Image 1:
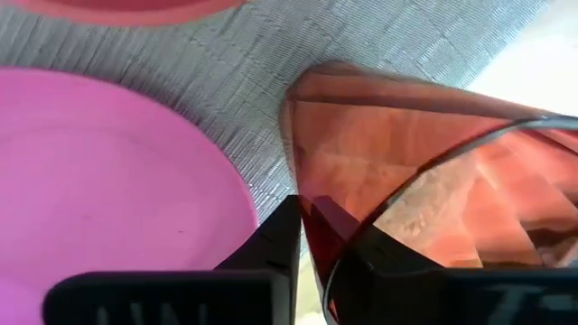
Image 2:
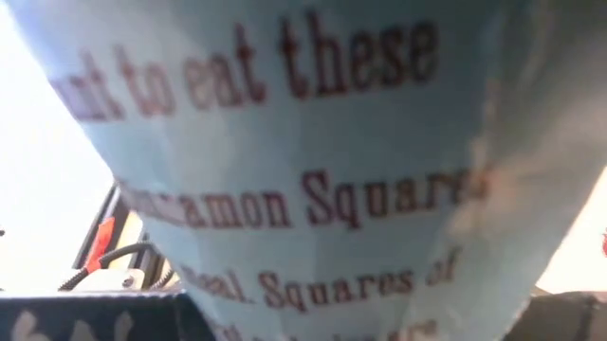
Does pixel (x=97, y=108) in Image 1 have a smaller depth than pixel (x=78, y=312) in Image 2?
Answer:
No.
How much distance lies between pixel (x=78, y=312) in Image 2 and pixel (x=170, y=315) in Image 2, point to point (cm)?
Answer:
Approximately 1.0 cm.
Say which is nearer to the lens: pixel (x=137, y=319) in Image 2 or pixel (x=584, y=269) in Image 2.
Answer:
Pixel (x=137, y=319) in Image 2.
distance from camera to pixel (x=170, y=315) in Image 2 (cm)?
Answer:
Approximately 3.8 cm.
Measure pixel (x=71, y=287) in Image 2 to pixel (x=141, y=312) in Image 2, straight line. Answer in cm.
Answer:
Approximately 25.5 cm.
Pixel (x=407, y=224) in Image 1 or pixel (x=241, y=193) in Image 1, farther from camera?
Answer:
Pixel (x=241, y=193) in Image 1.
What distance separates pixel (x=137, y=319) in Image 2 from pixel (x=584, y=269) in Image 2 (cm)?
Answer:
Approximately 28.4 cm.
